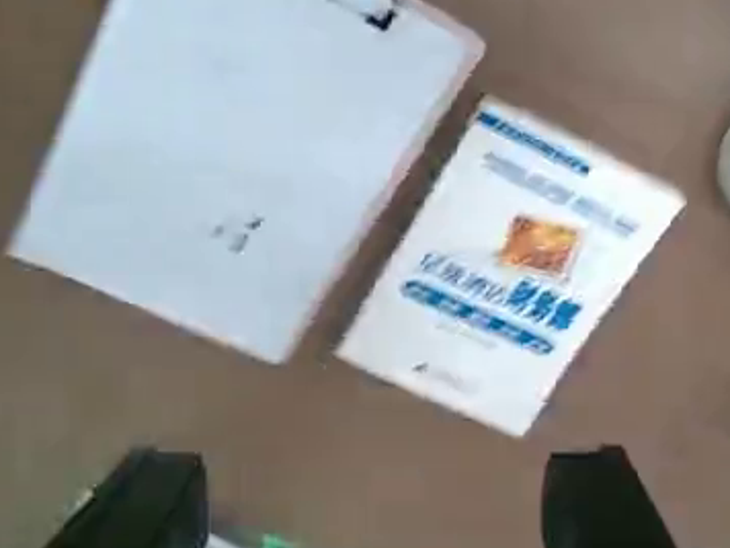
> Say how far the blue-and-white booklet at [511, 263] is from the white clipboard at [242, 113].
Around 223 mm.
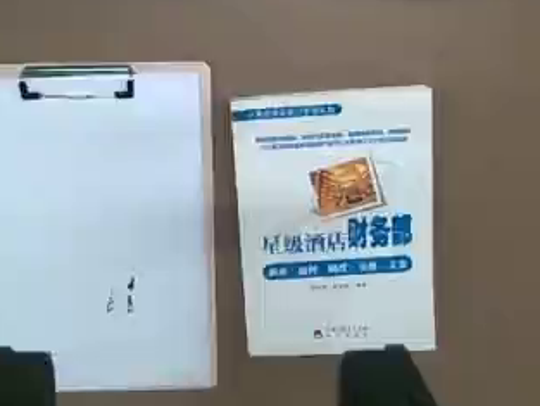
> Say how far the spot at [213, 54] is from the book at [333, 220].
Around 178 mm.
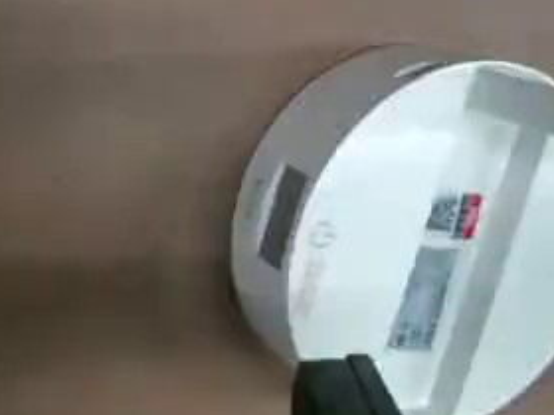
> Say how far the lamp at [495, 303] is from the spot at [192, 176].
Around 101 mm.
